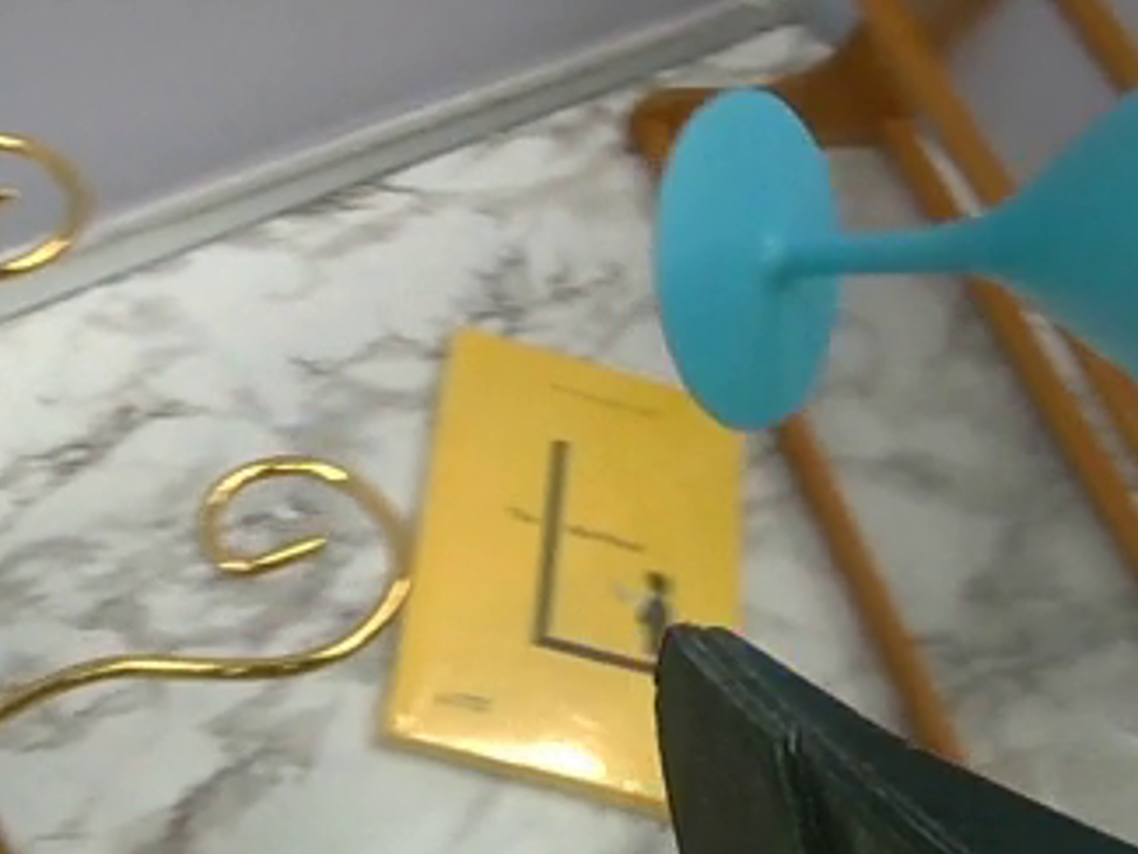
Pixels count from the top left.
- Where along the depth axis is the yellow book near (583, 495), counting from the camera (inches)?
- 24.7 in
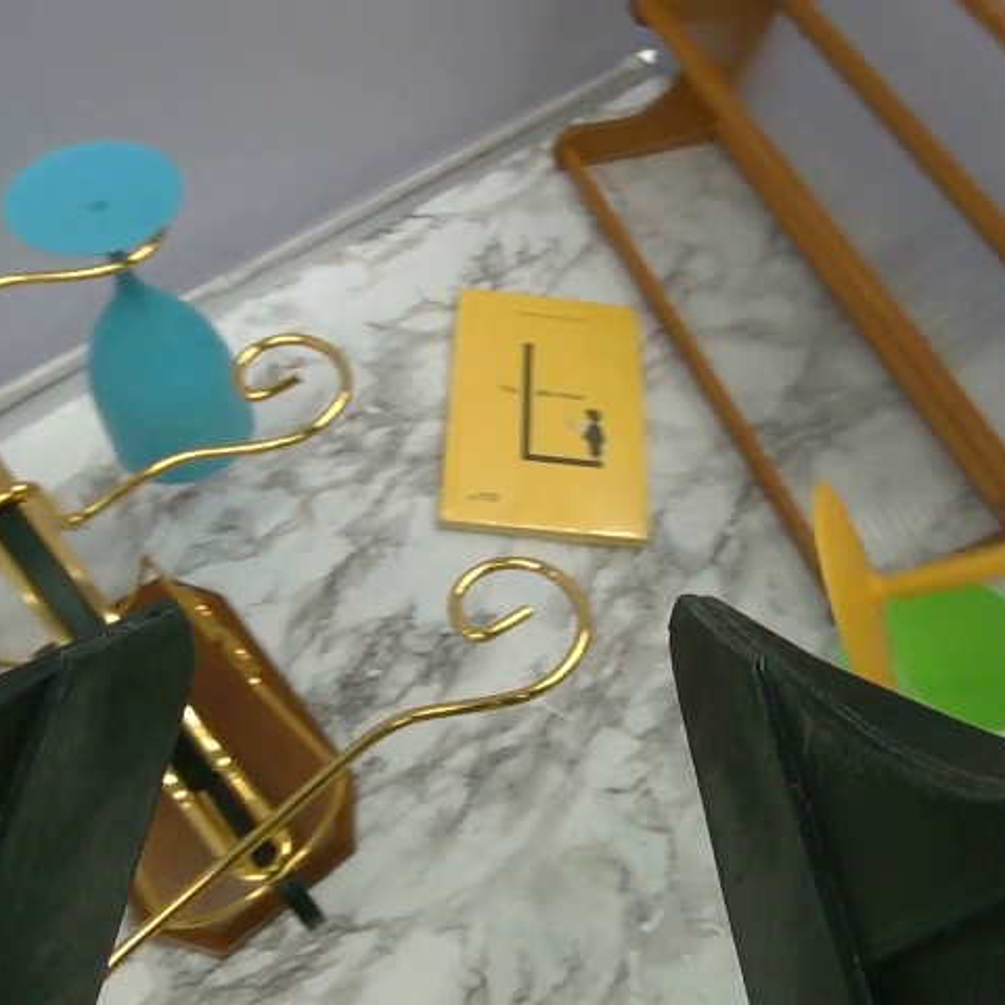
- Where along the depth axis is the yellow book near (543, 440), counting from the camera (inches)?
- 23.9 in
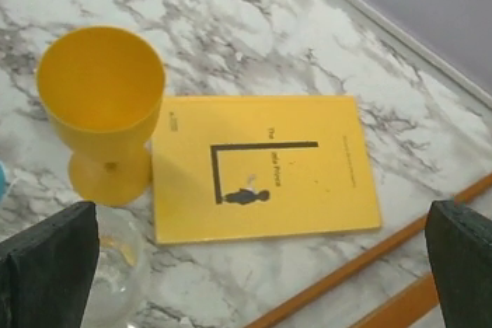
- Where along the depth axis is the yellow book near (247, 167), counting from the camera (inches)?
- 20.9 in
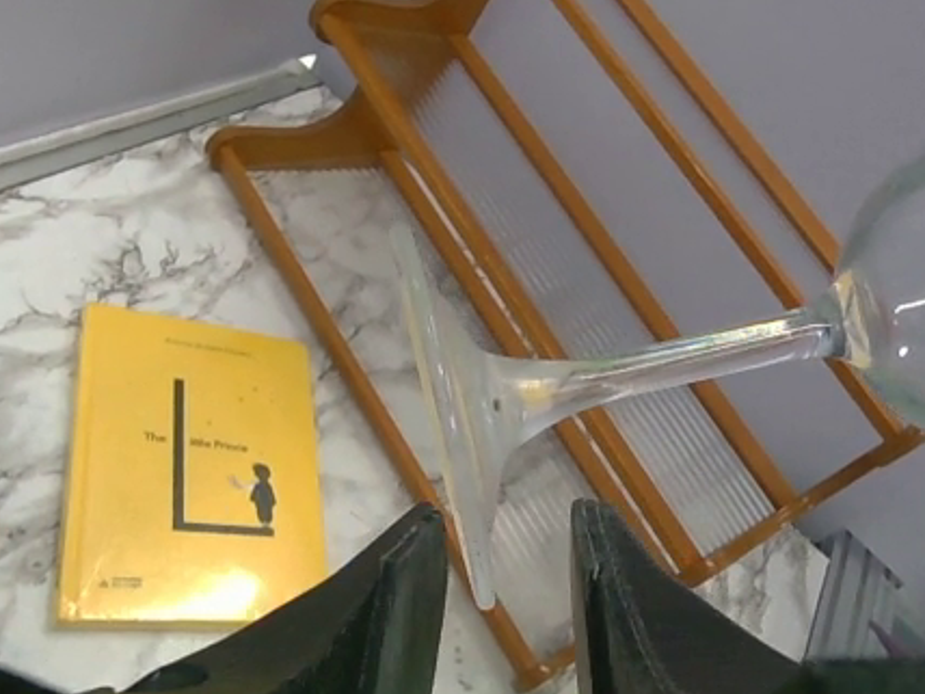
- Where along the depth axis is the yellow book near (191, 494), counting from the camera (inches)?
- 20.1 in
